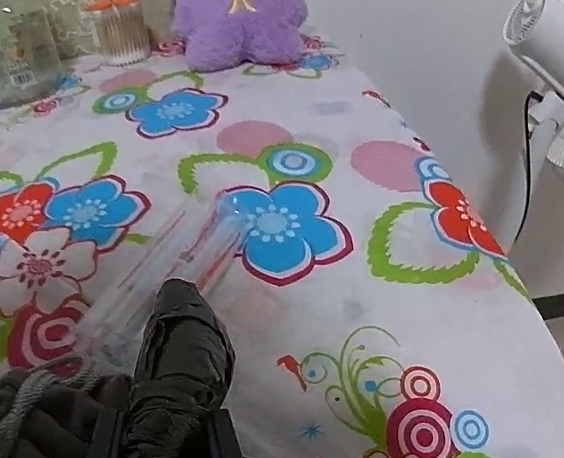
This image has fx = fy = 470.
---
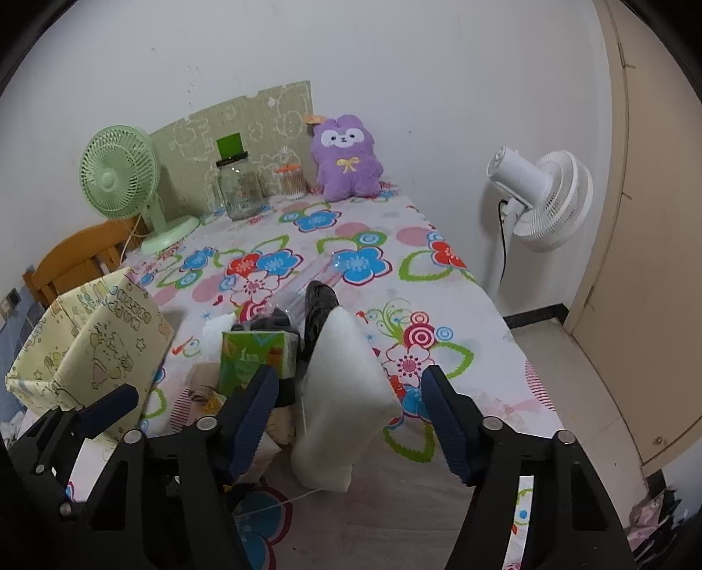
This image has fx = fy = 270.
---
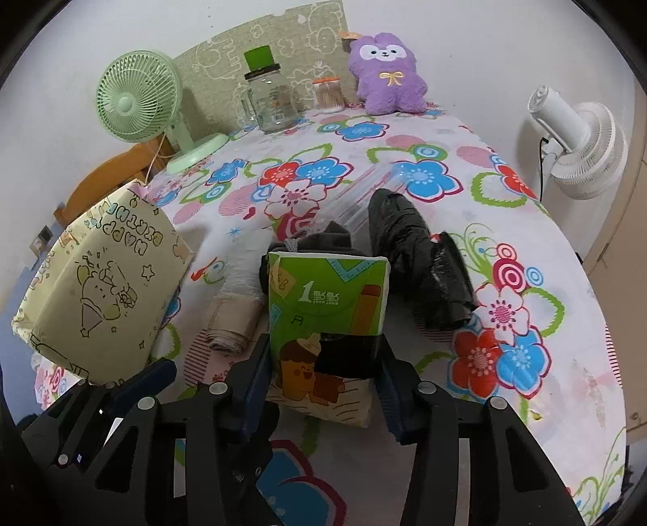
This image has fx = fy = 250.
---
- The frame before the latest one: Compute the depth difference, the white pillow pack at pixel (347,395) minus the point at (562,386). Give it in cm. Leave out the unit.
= -71
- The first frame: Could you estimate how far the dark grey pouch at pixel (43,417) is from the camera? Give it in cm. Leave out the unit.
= 13
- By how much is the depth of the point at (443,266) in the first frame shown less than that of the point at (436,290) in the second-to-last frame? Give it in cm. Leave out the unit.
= 4
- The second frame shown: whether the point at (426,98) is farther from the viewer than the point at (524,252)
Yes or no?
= no
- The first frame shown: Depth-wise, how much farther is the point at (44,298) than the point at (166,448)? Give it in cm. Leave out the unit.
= 13
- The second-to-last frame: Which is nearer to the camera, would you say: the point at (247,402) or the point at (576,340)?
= point at (247,402)
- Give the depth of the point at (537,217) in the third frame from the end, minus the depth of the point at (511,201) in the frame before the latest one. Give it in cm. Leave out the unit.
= 35
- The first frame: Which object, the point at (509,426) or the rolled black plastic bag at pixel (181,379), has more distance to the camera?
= point at (509,426)
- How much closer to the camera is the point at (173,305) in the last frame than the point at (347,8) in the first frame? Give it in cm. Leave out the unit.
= 40
